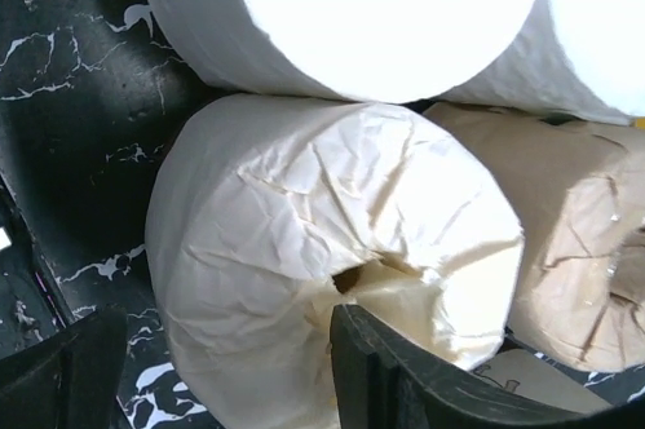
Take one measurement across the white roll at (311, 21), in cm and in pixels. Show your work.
Physical size ≈ 12.8 cm
Endpoints: (158, 21), (522, 21)
Apparent size = 522 − 158 = 364 px
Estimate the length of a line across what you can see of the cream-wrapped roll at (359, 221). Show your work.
Physical size ≈ 10.0 cm
Endpoints: (173, 358), (461, 148)
Apparent size = √((461 − 173)² + (358 − 148)²) = 356 px
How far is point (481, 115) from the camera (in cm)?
23.1
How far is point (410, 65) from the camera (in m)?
0.14
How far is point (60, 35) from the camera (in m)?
0.20
